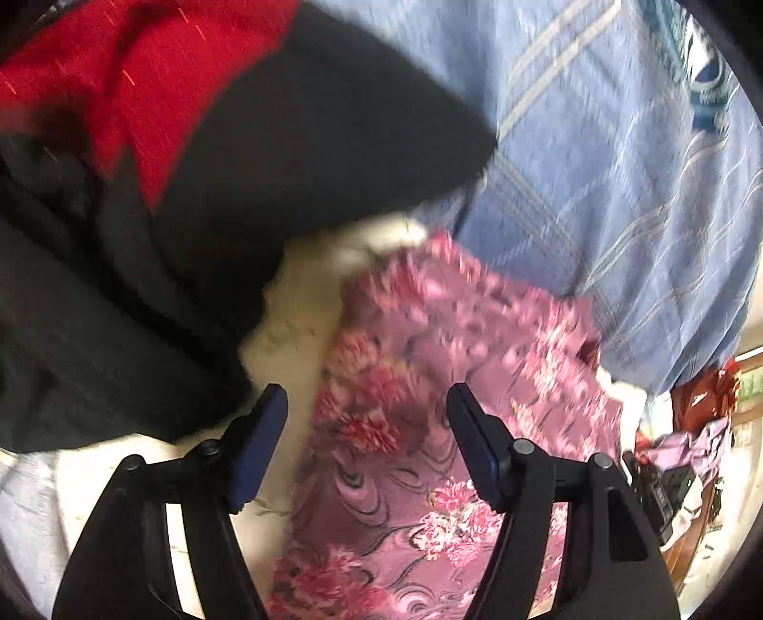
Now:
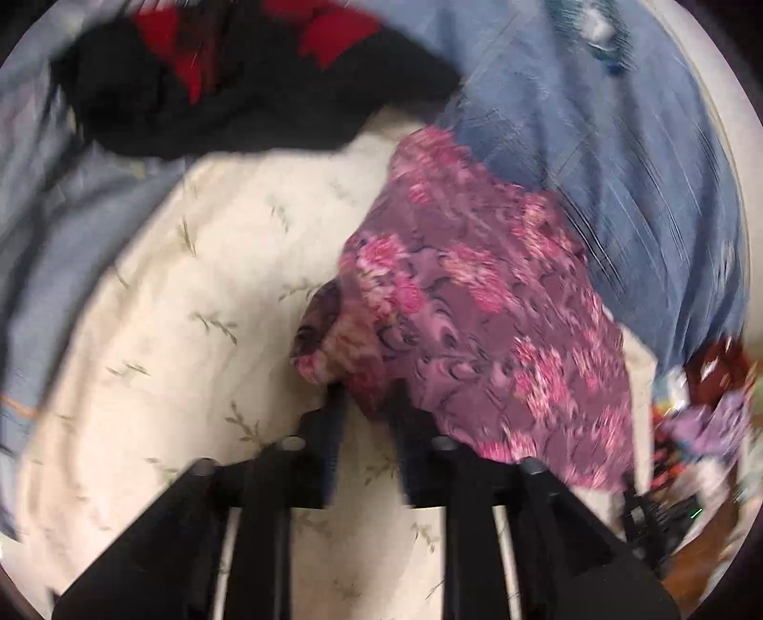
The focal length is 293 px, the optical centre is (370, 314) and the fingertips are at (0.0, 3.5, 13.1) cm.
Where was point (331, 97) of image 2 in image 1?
[198, 225]
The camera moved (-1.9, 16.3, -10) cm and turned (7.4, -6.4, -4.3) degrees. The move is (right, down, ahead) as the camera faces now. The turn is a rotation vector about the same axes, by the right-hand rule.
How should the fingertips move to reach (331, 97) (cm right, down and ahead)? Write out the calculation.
In image 1: (198, 225)
Lens distortion: too large to triangulate
Depth by eye ≈ 19.6 cm
Right of the camera ≈ -3.3 cm
Down from the camera ≈ -18.2 cm
From the fingertips = (right, down, depth) - fingertips = (-3.3, -18.2, 19.6) - (0.0, 3.5, 13.1) = (-3.3, -21.7, 6.5) cm
Between the fingers? no
